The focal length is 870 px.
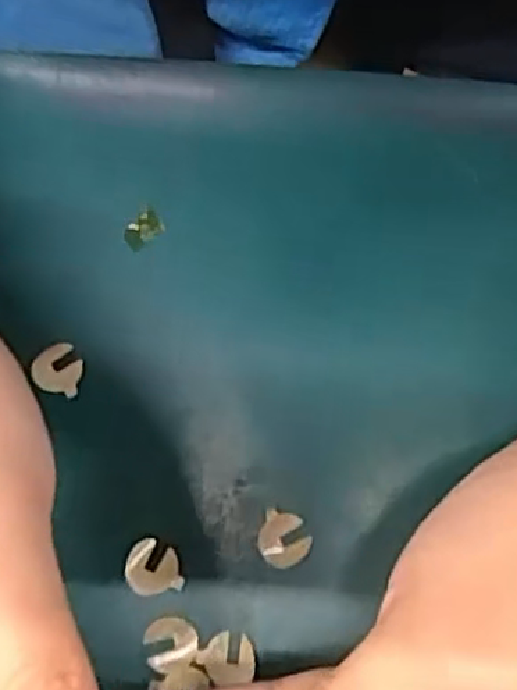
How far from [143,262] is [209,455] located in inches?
2.94

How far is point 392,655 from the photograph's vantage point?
18.5 cm

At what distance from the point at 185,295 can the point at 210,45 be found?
0.862ft

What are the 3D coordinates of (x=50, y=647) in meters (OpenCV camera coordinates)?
(-0.040, 0.059, 0.179)

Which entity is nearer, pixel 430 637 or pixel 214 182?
pixel 430 637

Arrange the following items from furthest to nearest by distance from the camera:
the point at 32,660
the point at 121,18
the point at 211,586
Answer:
the point at 121,18 → the point at 211,586 → the point at 32,660

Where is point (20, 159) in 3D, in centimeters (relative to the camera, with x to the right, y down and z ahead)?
(-8.9, -7.0, 33.0)

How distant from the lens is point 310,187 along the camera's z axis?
0.33 metres

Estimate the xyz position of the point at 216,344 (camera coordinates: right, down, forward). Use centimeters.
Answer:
(-1.5, -0.1, 32.1)

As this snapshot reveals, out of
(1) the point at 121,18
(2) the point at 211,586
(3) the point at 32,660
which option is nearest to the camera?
(3) the point at 32,660

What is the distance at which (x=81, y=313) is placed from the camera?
317 mm

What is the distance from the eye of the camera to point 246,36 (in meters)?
0.52

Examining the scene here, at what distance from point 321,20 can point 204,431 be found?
11.47 inches

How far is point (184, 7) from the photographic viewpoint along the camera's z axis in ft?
1.66

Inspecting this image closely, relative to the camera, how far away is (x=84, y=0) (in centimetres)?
50.4

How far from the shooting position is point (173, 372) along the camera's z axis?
0.32 m

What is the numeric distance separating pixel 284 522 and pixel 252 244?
0.10 metres

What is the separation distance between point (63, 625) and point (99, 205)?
182 mm

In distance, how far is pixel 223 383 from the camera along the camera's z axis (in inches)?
12.54

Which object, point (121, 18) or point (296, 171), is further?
point (121, 18)

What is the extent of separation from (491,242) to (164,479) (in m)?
0.15

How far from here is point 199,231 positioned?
0.33 metres

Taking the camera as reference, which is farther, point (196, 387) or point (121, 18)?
point (121, 18)
